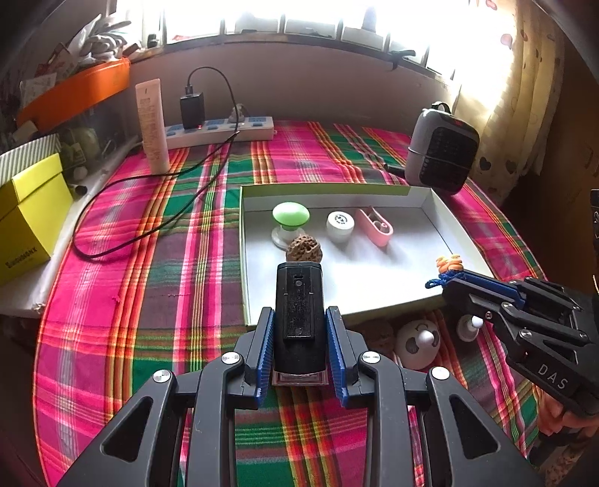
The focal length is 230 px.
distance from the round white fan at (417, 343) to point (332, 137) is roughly 40.8 centimetres
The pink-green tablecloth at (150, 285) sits 17.6 centimetres from the camera.
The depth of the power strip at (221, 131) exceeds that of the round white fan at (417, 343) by 20.1 centimetres.
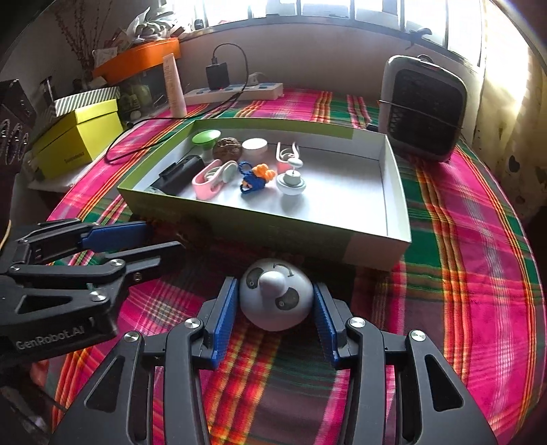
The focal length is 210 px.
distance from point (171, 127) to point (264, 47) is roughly 35.6 centimetres
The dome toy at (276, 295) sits 10.4 centimetres from the camera.
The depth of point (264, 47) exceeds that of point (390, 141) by 19.7 centimetres.
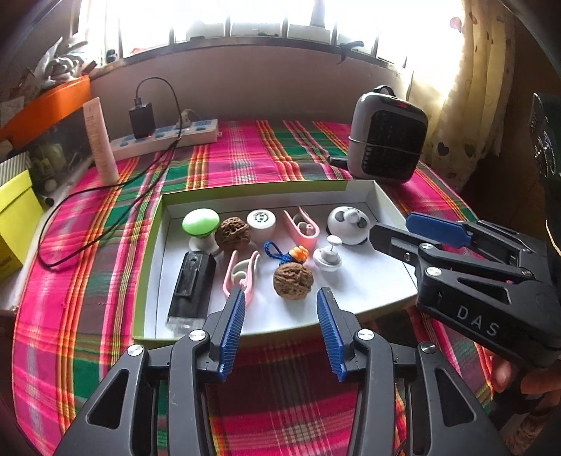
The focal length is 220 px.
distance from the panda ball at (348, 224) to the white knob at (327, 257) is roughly 4.9 centimetres
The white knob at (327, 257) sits 17.7 centimetres from the camera.
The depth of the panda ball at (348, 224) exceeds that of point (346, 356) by 13.7 centimetres.
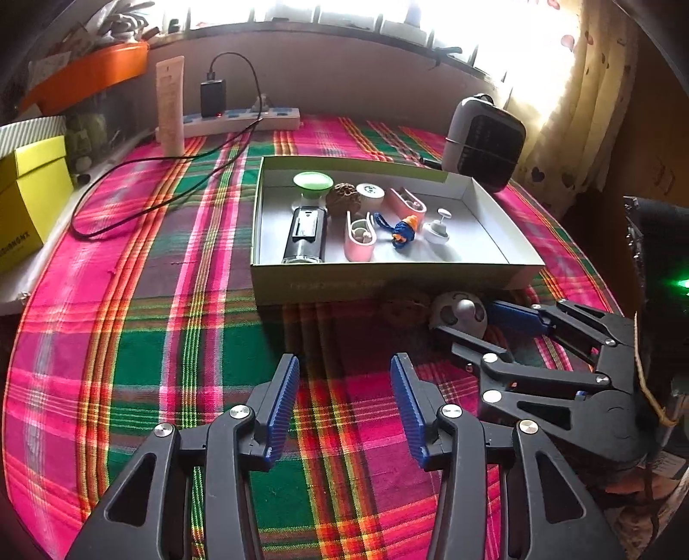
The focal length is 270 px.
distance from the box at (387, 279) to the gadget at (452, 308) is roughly 4.6 centimetres
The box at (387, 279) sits 15.9 centimetres from the camera.
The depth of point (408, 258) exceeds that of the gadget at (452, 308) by 5.0 centimetres.
